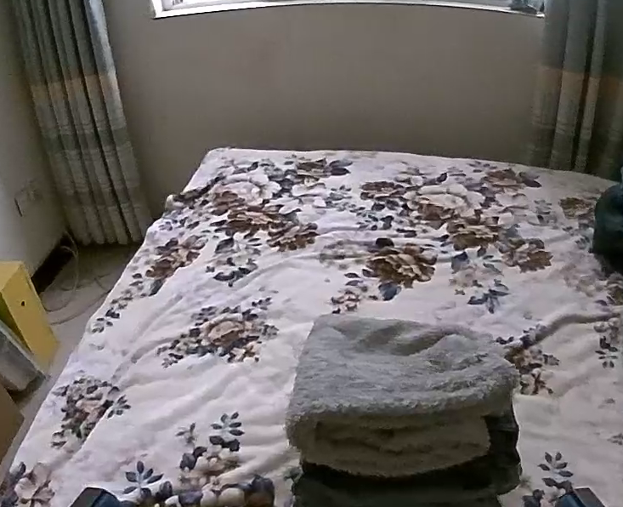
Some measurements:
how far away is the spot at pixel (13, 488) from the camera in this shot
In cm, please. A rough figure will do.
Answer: 83cm.
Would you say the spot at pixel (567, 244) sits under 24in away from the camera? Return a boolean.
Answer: False
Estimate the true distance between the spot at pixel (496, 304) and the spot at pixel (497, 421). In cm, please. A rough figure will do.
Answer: They're about 51cm apart.
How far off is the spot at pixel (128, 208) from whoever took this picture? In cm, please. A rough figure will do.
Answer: Looks like 223cm.
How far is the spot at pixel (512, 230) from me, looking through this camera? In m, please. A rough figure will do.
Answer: The spot at pixel (512, 230) sits about 1.38m away.
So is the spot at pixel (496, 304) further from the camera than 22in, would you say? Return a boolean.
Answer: True
